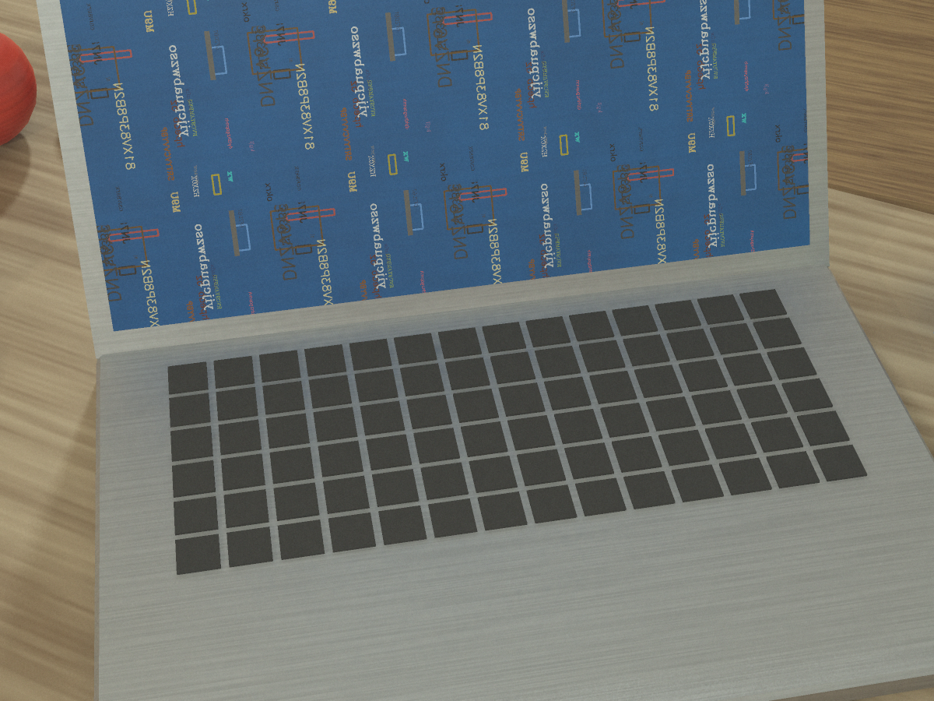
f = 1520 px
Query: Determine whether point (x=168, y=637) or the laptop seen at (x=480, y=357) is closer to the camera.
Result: Point (x=168, y=637).
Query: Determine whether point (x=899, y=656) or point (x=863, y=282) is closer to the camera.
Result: Point (x=899, y=656).
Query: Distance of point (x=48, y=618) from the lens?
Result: About 0.553 m.
